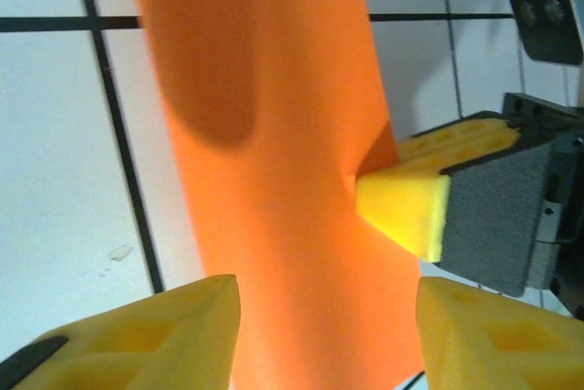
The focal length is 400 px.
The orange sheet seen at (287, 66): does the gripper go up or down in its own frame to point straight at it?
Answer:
In the tool frame, pointing straight at the orange sheet seen at (287, 66) requires the gripper to move up.
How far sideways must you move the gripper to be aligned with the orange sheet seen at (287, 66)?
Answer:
The TCP must translate sideways to align with the orange sheet seen at (287, 66), by 1.3 centimeters left.
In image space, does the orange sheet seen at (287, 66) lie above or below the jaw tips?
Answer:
The orange sheet seen at (287, 66) appears above the jaw tips in the picture.
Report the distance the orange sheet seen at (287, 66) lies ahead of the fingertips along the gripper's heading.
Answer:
The remaining forward travel before the fingers are even with the orange sheet seen at (287, 66) is 6.9 centimeters.
